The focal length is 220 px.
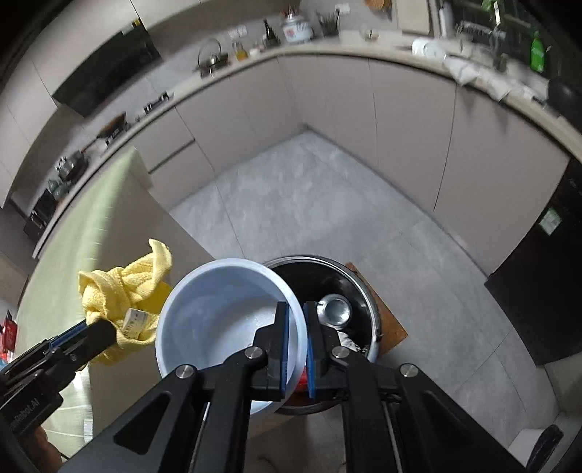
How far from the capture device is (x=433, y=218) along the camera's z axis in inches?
40.92

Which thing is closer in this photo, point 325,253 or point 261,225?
point 325,253

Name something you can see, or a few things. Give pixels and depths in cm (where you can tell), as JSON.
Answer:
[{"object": "cloth", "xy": [123, 287]}, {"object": "black appliance", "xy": [546, 273]}, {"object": "grey tiled floor", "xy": [309, 203], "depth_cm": 134.7}, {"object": "cup", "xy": [218, 309], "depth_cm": 14.3}, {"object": "brown board", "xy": [393, 327], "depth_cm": 48.5}, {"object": "cluttered counter", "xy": [327, 47]}]

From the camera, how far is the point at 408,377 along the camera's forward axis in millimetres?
63

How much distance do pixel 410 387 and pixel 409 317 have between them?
3.176 feet

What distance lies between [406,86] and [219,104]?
4.251ft

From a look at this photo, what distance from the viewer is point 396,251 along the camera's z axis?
1040 millimetres

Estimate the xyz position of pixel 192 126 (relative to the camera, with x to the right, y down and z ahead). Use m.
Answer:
(-0.750, -0.927, 1.363)

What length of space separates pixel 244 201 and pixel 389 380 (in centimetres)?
156.1

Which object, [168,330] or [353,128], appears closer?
[168,330]

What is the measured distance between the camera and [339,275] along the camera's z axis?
0.337m

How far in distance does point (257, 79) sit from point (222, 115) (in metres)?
0.388

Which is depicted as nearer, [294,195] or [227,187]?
[294,195]

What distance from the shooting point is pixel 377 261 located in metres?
1.045

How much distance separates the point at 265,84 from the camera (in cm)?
135.4

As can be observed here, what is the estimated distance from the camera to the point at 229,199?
159.0 centimetres

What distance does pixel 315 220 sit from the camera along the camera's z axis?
126.9 cm

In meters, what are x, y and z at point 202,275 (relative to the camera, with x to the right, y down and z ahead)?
(-0.055, 0.015, 0.127)
